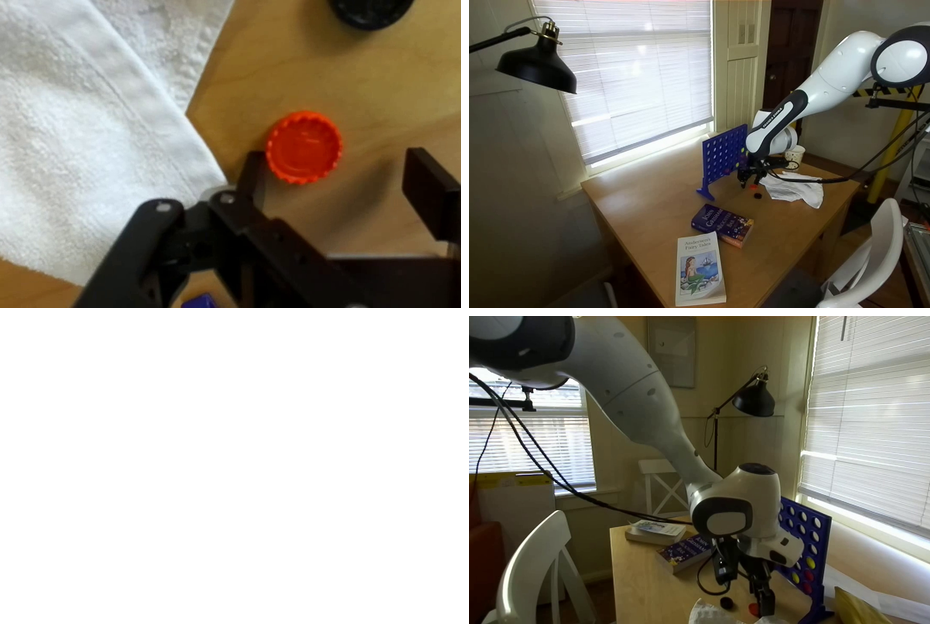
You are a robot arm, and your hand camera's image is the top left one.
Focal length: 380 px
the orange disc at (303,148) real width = 1.2 inches
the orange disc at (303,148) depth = 6.1 inches
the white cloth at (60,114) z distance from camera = 5.1 inches
